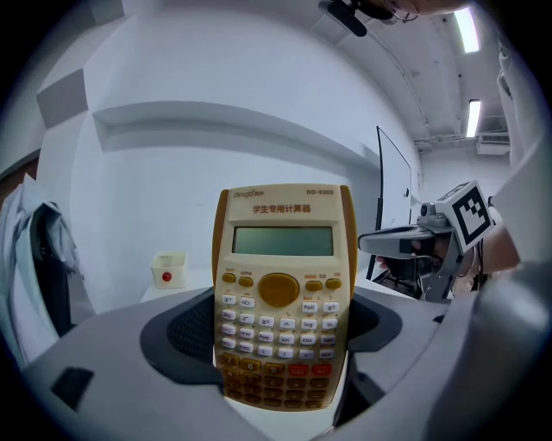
Ranking the upright calculator @ (282, 293) and pixel (195, 190) by distance from the camera, which comes out farther?
Answer: pixel (195, 190)
How far is pixel (226, 139) from me, looking through this camera, in m?
Answer: 0.584 meters
From where this photo was taken, how far away is pixel (297, 129), in m?
Answer: 0.627 meters
Pick the nearer of pixel (367, 160) and pixel (260, 158).
Answer: pixel (260, 158)
whats closer to the camera pixel (325, 155) or pixel (364, 191)
Answer: pixel (325, 155)
What distance is there between pixel (297, 129) and the upright calculator @ (282, 293), in m?
Answer: 0.787 meters
Tell me how far it is between pixel (367, 160) and pixel (226, 139). In m, please.
Answer: 1.097 meters
